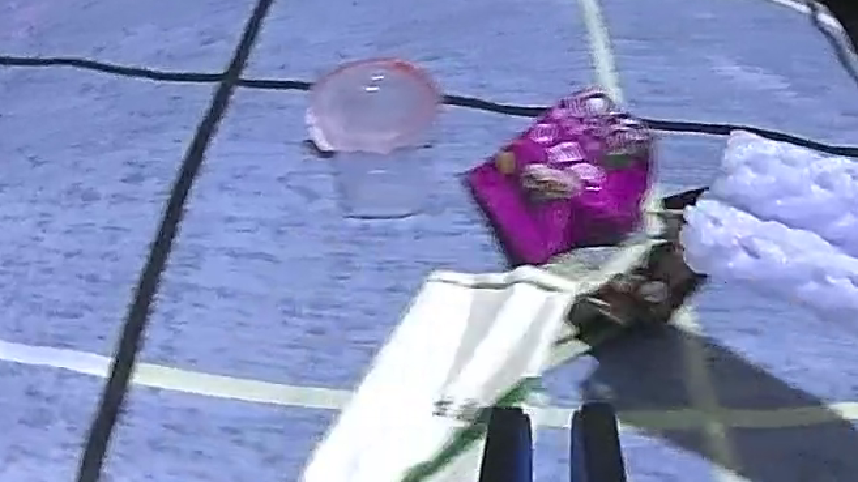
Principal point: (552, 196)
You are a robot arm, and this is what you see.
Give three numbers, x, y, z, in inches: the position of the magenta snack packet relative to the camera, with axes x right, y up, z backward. (0.3, 0.5, -10.0)
